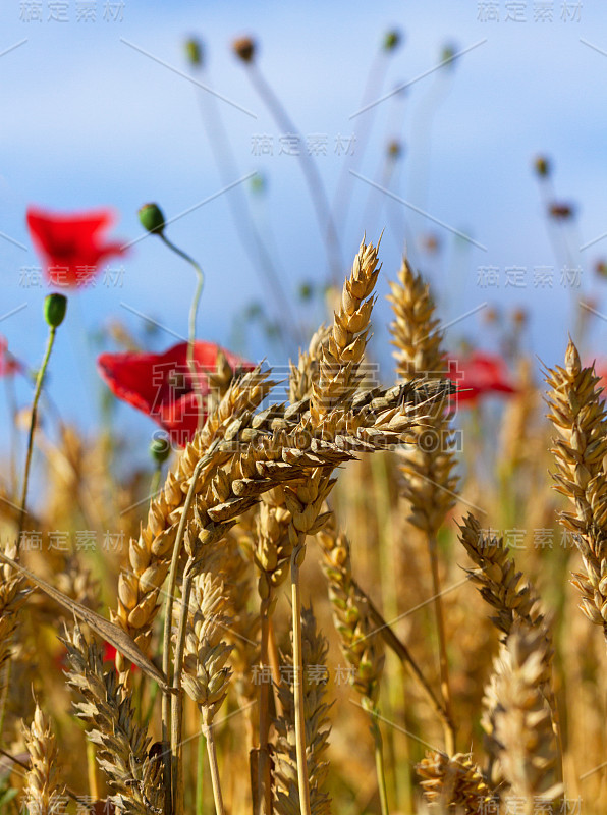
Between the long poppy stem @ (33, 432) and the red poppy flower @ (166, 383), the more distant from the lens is the red poppy flower.
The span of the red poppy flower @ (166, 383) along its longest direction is 2.3 inches.
